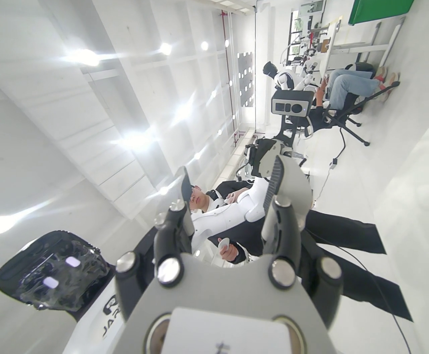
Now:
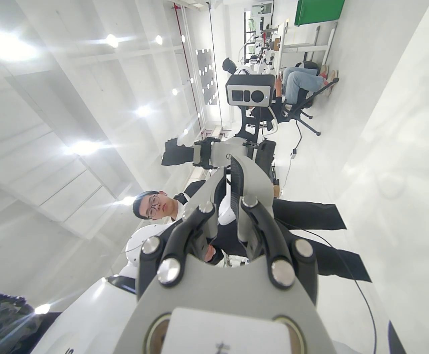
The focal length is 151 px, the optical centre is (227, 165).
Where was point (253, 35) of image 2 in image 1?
[298, 36]
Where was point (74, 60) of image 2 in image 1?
[136, 67]
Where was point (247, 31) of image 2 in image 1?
[293, 31]
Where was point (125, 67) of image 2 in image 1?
[174, 72]
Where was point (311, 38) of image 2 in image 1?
[369, 36]
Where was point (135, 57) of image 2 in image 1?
[183, 63]
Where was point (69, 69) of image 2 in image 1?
[131, 75]
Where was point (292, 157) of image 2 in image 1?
[331, 167]
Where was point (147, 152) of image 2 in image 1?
[184, 149]
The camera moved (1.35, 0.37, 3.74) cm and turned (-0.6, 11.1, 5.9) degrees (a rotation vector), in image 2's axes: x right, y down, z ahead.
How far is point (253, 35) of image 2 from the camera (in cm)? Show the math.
Same point in image 1: (298, 36)
Lens distortion: small
With the camera's turn undone = (298, 36) rotated by (0.6, -11.1, -5.9) degrees = (253, 36)
Disparity in y = 36 − 35 = 1 px, too small to triangulate
Depth by eye ≈ 497.4 cm
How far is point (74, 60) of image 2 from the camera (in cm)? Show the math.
Same point in image 1: (136, 67)
Lens distortion: small
With the camera's turn undone = (136, 67) rotated by (0.6, -11.1, -5.9) degrees = (77, 62)
Disparity in x = 77 − 74 = 3 px, too small to triangulate
Depth by eye ≈ 257.4 cm
